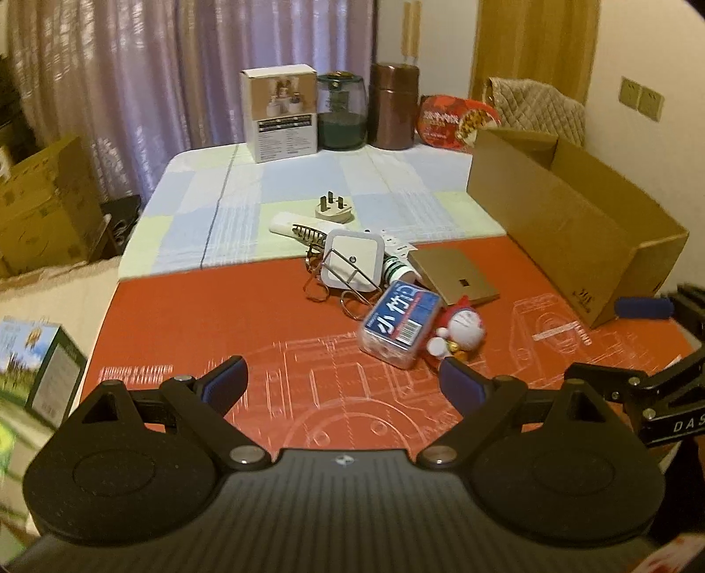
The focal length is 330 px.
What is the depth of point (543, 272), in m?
0.409
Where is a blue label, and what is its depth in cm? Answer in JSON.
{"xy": [405, 309], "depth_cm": 31.6}
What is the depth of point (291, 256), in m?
0.423
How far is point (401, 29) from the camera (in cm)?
96.6
